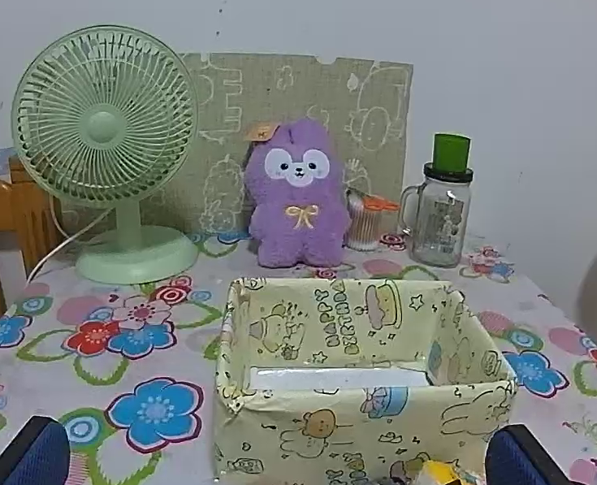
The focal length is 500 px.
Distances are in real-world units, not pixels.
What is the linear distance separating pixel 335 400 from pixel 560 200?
2.501 ft

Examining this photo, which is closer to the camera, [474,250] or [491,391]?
[491,391]

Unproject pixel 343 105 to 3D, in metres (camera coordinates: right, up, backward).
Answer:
(0.070, 0.212, -0.752)

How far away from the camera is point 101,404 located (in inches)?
15.50

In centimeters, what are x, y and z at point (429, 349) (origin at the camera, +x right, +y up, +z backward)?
(12.0, -9.6, -43.7)

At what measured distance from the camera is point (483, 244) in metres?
0.803

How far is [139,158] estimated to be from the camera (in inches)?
20.97

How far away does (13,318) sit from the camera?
51.1 cm

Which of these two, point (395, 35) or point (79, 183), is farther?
point (395, 35)

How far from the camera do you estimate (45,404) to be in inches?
15.13

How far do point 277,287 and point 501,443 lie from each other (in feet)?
1.059

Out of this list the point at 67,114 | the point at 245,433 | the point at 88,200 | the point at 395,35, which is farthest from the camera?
the point at 395,35

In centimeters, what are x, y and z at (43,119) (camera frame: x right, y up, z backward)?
(-27.9, 14.1, -48.9)

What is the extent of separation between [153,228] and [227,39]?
12.05 inches

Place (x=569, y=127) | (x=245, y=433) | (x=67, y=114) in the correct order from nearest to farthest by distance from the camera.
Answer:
(x=245, y=433)
(x=67, y=114)
(x=569, y=127)

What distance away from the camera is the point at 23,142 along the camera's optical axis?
0.499 meters

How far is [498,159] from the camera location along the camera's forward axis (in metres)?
0.811

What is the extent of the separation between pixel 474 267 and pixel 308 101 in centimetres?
35.2

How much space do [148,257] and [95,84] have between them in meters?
0.243

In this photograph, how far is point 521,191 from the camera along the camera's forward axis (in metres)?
0.836

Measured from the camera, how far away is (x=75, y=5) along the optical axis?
2.098 ft

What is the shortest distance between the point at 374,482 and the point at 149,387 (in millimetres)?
227

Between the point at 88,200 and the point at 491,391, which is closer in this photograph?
the point at 491,391
